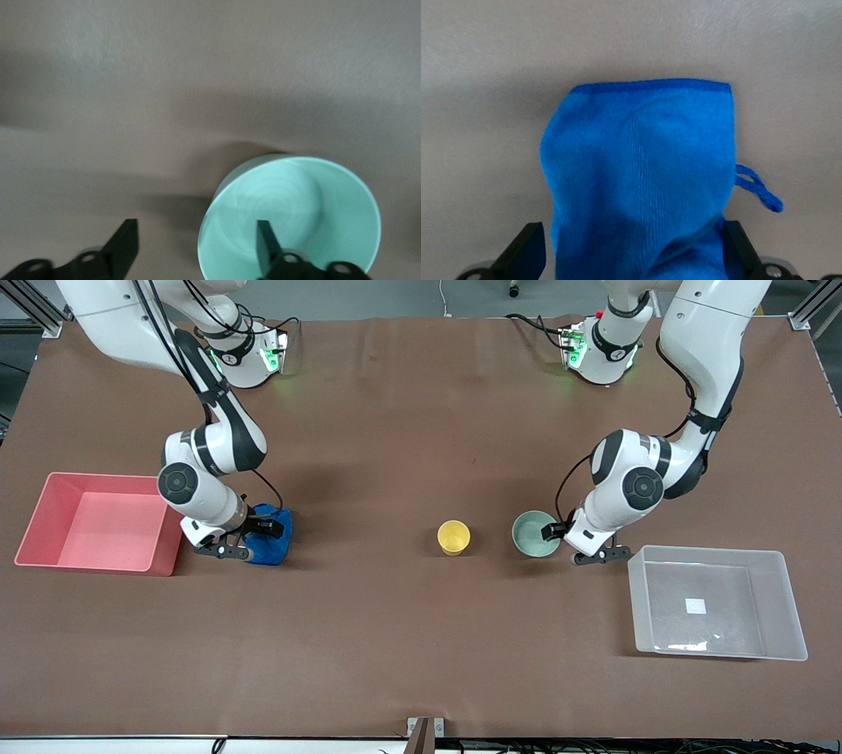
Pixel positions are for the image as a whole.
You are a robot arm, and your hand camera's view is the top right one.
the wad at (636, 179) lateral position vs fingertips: Right by 0.2 cm
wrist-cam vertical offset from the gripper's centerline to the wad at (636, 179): Up by 2.9 cm
